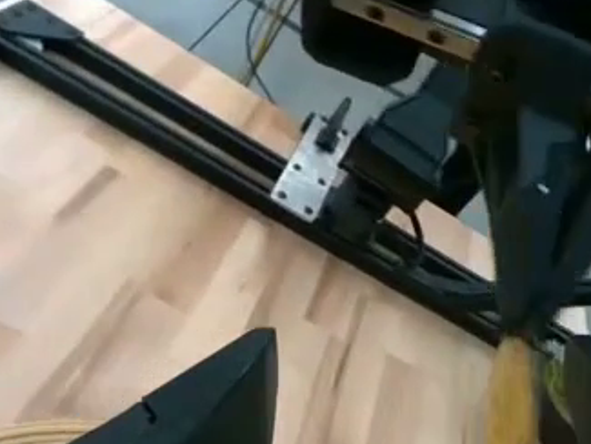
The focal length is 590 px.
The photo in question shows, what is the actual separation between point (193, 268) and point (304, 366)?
0.126 m

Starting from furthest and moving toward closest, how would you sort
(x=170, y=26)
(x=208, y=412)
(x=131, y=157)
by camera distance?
(x=170, y=26) > (x=131, y=157) > (x=208, y=412)

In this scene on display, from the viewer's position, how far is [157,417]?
72 mm

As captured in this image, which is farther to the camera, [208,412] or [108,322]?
[108,322]

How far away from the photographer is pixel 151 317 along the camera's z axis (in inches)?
18.47

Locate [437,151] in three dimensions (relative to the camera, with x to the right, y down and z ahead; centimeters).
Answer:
(12.5, -6.1, 51.0)

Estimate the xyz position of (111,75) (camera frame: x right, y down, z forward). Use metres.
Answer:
(-0.177, -0.143, 0.615)

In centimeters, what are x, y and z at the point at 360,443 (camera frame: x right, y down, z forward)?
(5.4, 18.1, 47.0)

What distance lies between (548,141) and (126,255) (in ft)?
1.328

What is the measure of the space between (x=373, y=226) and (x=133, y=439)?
541 mm

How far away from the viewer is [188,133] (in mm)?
610

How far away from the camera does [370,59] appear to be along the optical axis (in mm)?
201

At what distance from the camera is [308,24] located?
7.62 inches

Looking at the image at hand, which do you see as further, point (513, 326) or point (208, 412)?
point (513, 326)

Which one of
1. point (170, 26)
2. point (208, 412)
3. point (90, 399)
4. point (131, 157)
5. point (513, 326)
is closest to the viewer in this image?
point (208, 412)

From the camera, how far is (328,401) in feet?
1.587

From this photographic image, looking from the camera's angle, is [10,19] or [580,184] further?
[10,19]

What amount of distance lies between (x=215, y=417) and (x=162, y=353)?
1.300ft

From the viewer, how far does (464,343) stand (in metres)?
0.602

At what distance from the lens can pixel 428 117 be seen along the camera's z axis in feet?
1.662

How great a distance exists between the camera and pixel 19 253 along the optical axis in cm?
46.0

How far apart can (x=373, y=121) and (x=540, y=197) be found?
38.7 cm

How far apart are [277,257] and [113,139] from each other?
18.7cm
